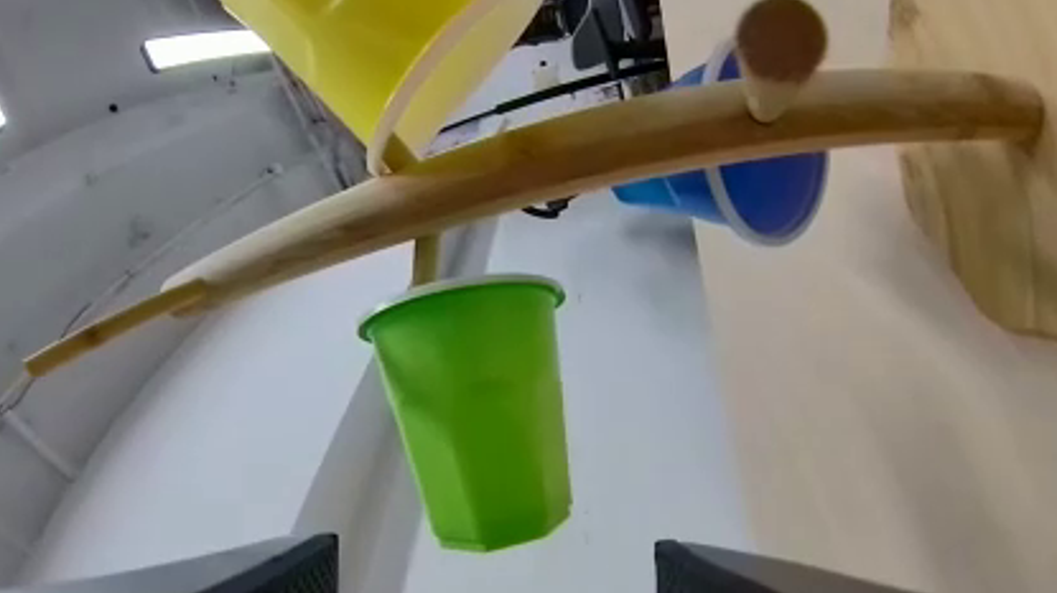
Between the mug tree and the green cup, what's closest to the camera? Answer in a sentence.
Answer: The mug tree and the green cup differ in depth, and the closer of them is the mug tree.
How wide is the green cup from the gripper's point of view? Answer in a sentence.
Answer: From the image, the width of the green cup is estimated at 0.050 m.
